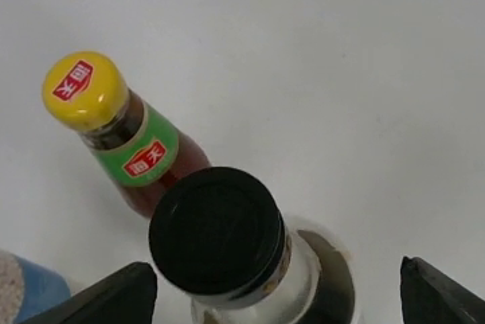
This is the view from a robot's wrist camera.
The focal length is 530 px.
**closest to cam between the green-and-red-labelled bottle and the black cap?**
the black cap

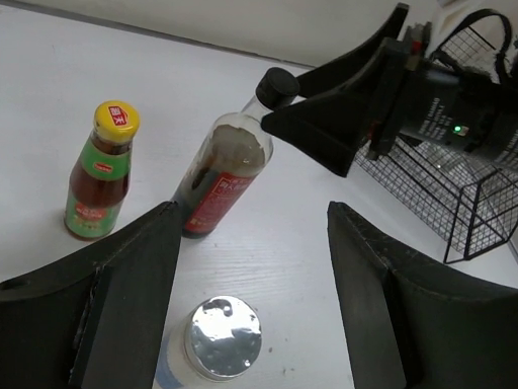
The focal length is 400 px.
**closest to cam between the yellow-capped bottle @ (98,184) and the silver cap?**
the silver cap

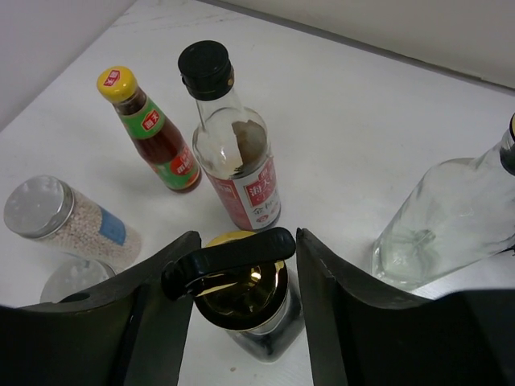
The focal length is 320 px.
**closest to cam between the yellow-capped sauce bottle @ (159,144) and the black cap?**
the black cap

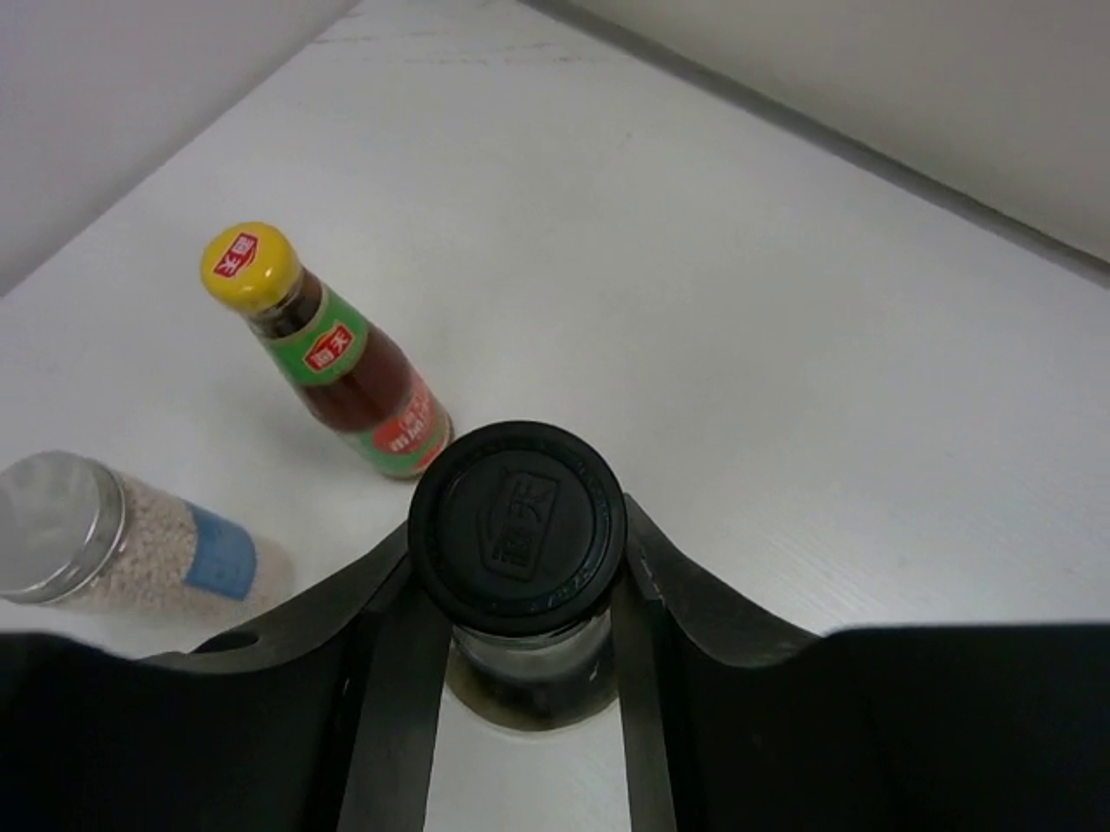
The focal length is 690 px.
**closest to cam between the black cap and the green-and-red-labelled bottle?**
the black cap

